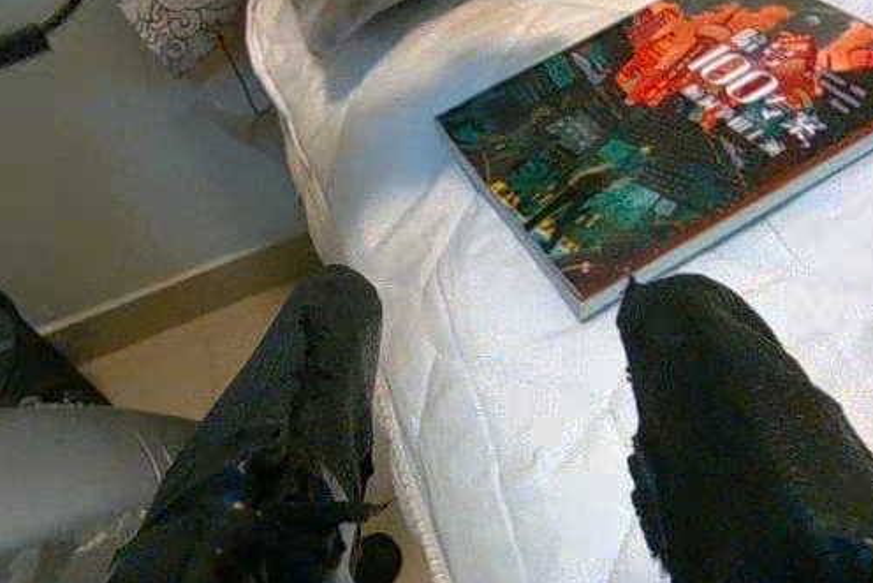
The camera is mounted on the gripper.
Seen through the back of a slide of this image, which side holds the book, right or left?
left

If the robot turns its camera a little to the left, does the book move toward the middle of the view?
no

